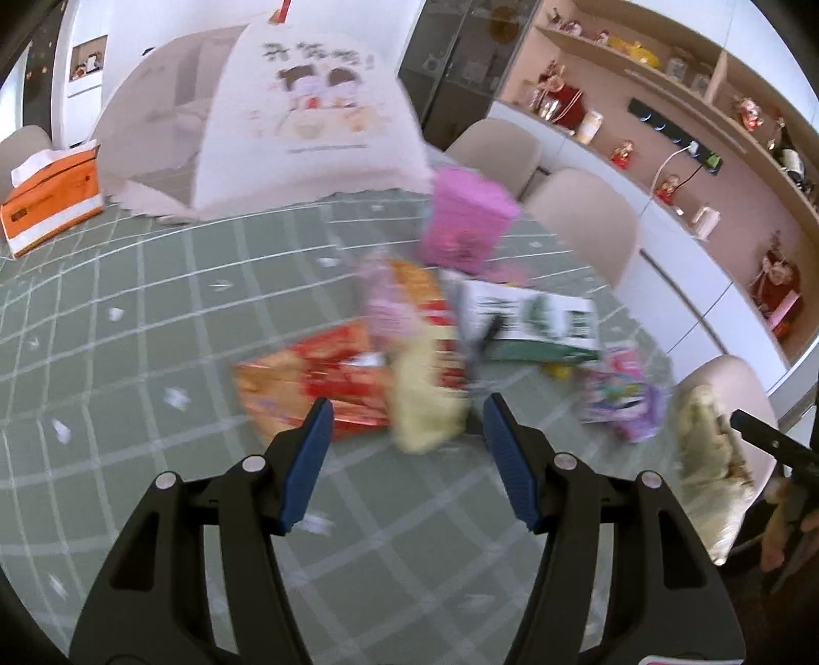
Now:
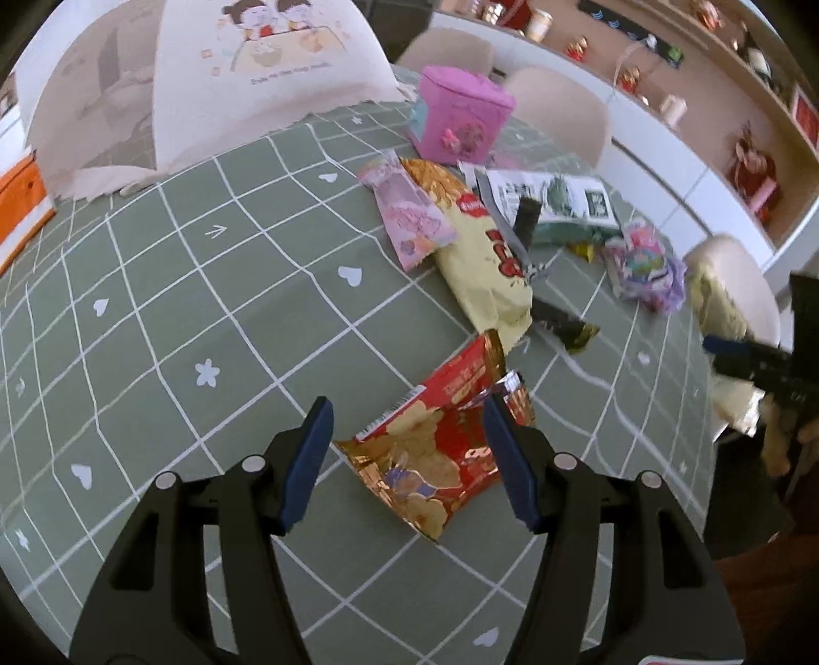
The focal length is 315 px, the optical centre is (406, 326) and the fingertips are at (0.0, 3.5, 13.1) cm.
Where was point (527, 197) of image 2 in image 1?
[501, 312]
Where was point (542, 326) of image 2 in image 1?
[476, 439]
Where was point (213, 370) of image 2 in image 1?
[185, 397]
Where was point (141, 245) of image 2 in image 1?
[160, 276]
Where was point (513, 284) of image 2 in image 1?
[448, 394]
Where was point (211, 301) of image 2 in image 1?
[201, 343]
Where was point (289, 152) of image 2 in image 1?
[303, 229]
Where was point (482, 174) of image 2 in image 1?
[462, 283]
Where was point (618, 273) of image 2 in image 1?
[584, 396]
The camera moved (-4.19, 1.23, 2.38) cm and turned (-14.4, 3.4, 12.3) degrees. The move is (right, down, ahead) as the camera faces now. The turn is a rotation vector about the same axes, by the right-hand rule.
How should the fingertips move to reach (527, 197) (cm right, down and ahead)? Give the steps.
In image 1: (501, 312)
Lens distortion: too large to triangulate
Depth by eye ~ 21.5 cm
Right of the camera ~ 9.4 cm
Down from the camera ~ -9.9 cm
Offset = (right, down, depth) - fingertips = (9.4, -9.9, 21.5) - (0.0, 3.5, 13.1) = (9.4, -13.4, 8.4) cm
Is that point where the fingertips would close? no
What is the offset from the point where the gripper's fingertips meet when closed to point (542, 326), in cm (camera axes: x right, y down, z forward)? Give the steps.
In image 1: (476, 439)
Lens distortion: small
Corrected for the turn = (476, 439) rotated by (14.4, -3.4, -12.3) degrees = (467, 341)
Parallax in x = 467 - 542 = -75 px
Pixels from centre = 467 - 406 = 61 px
Depth = (focal length * move right - pixels from centre * move ahead) / parallax = (315 * (-4.19) - 61 * 2.38) / (-75) = (-1319.85 - 145.18) / (-75) = -1465.03 / (-75) = 19.5 cm
Right of the camera ~ 9.0 cm
Down from the camera ~ 0.0 cm
Offset = (right, down, depth) - fingertips = (9.0, 0.0, 19.5) - (0.0, 3.5, 13.1) = (9.0, -3.5, 6.4) cm
Is that point where the fingertips would close? no
